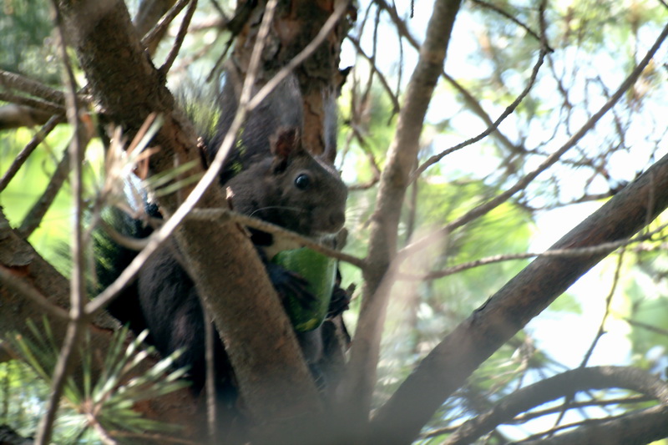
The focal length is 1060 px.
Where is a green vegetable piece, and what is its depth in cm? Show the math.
Pixel: (316, 285)
Endpoints: (306, 248), (311, 330)
Size in pixels = √((311 - 306)² + (330 - 248)²) = 82 px
Physical size ≈ 3.9 cm
Distance from the camera = focal length · physical size / size in pixels = 1060 · 3.9 / 82 = 50.4 cm
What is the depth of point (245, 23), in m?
0.610
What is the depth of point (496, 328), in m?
0.448
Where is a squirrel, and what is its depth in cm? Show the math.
Pixel: (256, 194)
Endpoints: (159, 351), (331, 106)
Size in pixels = √((331 - 159)² + (351 - 106)²) = 299 px
Physical size ≈ 16.7 cm
Distance from the camera = focal length · physical size / size in pixels = 1060 · 16.7 / 299 = 59.2 cm
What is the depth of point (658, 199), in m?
0.451
